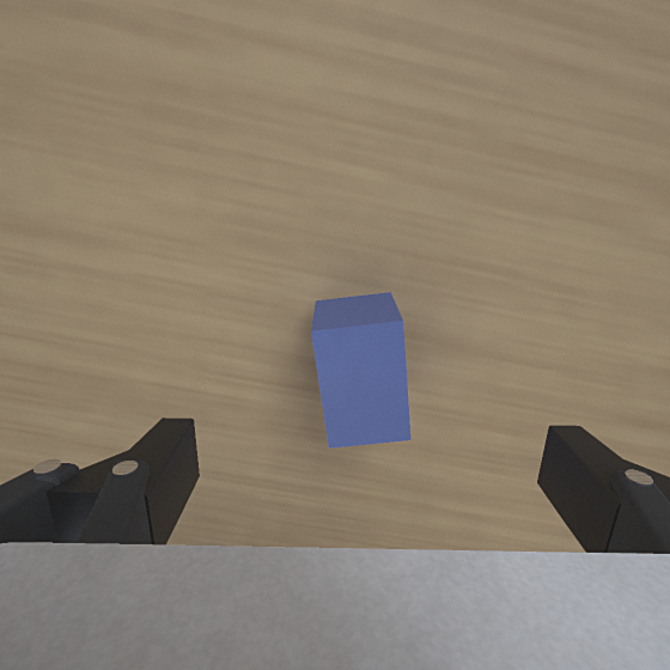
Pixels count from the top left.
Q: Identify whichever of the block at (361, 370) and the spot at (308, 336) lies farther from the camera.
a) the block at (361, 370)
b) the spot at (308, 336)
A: b)
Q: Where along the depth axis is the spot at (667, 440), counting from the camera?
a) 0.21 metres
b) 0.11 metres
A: a)
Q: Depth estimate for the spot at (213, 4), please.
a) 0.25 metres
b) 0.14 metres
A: b)
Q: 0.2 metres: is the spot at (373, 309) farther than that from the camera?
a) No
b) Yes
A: a)
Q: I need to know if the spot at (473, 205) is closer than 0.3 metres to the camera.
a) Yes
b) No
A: a)
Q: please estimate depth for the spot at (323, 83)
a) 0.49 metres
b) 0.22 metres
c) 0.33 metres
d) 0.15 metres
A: d)
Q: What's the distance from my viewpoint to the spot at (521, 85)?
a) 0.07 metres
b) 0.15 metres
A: b)
